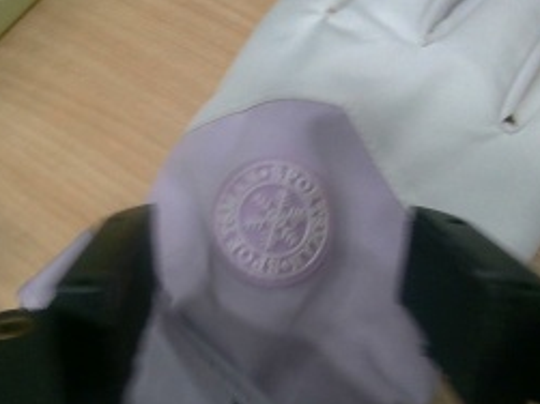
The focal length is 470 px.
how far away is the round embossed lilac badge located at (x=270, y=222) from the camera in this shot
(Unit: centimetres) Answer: Around 10.9 cm.
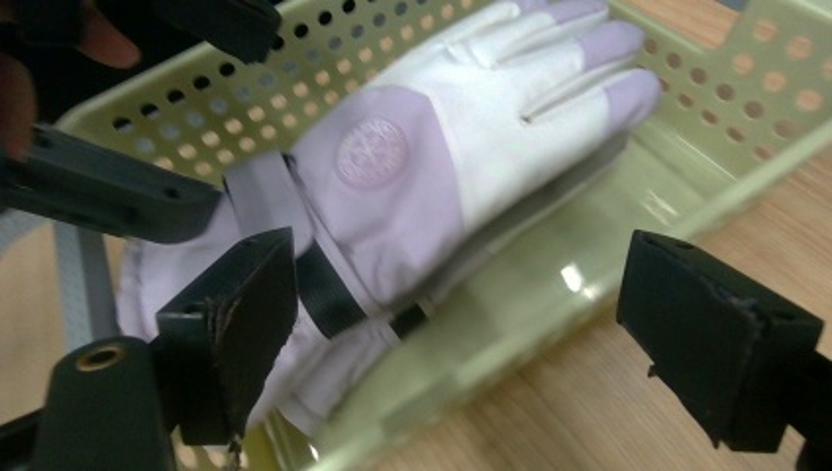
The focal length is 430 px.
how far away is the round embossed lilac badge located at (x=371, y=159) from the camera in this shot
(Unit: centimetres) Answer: Around 16.9 cm.
